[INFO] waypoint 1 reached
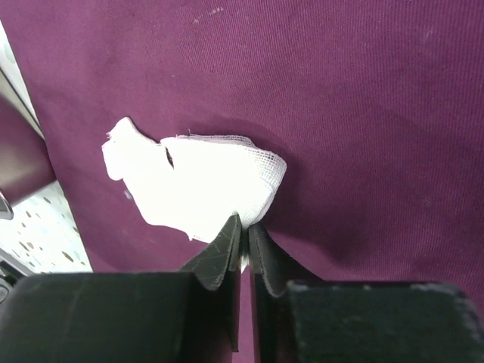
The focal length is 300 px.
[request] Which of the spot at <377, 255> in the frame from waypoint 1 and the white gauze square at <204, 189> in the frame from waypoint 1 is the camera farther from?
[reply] The white gauze square at <204, 189> in the frame from waypoint 1.
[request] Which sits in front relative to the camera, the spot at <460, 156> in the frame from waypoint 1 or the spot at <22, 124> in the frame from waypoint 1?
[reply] The spot at <460, 156> in the frame from waypoint 1 sits closer.
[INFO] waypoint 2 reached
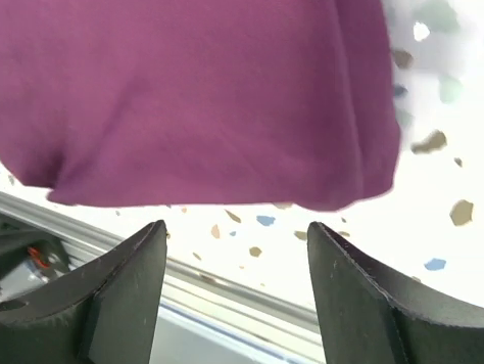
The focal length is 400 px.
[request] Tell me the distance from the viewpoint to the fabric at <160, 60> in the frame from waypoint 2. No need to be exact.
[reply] I'd estimate 19 cm.
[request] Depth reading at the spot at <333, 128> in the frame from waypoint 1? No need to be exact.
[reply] Close to 10 cm.
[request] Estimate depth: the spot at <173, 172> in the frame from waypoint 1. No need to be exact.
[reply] It's about 16 cm away.
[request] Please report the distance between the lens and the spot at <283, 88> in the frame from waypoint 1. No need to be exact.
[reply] The camera is 10 cm from the spot at <283, 88> in the frame from waypoint 1.
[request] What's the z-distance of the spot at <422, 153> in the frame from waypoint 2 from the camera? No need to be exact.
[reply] Roughly 22 cm from the viewpoint.
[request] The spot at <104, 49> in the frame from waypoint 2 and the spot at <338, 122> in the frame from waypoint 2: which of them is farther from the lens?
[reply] Farther: the spot at <104, 49> in the frame from waypoint 2
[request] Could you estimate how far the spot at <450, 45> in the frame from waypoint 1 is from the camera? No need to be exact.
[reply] 7 cm.
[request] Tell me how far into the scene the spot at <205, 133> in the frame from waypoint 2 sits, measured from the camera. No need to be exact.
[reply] 19 cm or so.
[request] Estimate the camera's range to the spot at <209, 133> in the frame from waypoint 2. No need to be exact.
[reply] Close to 19 cm.
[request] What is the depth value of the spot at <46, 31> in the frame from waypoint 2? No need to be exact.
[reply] Approximately 23 cm.
